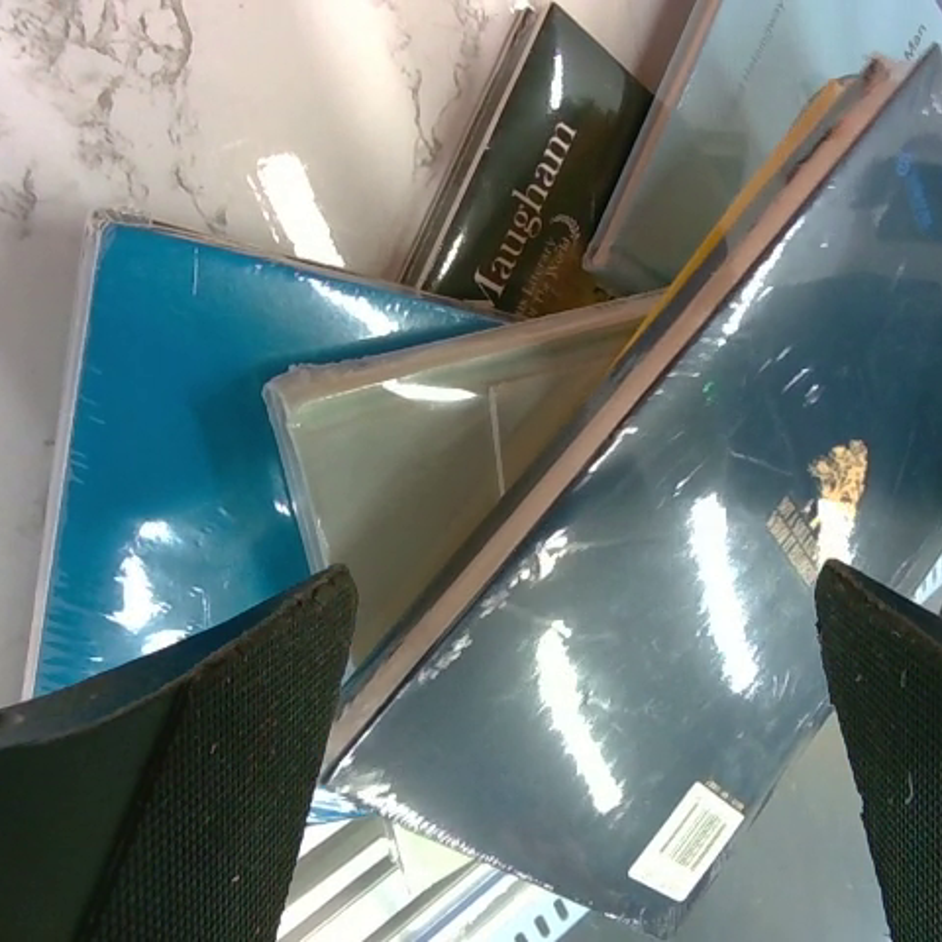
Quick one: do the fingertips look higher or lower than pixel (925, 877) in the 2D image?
higher

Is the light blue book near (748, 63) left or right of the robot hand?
right

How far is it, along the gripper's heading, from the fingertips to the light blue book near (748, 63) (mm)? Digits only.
167

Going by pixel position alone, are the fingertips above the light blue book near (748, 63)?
no

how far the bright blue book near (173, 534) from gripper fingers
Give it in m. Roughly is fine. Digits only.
0.09

